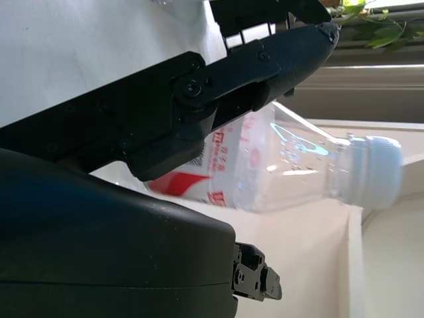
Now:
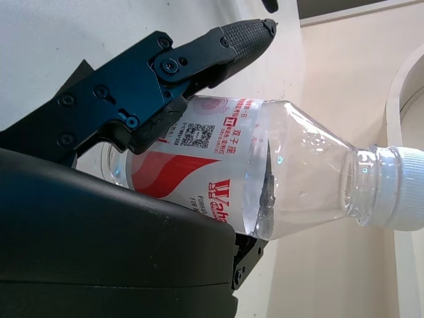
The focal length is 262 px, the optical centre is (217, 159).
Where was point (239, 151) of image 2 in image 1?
moved
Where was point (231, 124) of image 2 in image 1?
moved
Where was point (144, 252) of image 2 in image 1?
on the gripper
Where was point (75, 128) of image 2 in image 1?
on the gripper
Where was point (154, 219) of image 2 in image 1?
on the gripper
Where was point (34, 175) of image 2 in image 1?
on the gripper
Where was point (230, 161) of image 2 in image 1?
moved
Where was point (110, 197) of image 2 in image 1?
on the gripper
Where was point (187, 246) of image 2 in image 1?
on the gripper
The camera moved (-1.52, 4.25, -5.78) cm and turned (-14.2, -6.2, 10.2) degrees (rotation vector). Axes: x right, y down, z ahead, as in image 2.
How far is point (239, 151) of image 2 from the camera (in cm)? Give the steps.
In image 1: it moved, so can't triangulate
Depth ≈ 8.6 cm
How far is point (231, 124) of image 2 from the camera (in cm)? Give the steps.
In image 1: it moved, so can't triangulate
Depth ≈ 9.0 cm
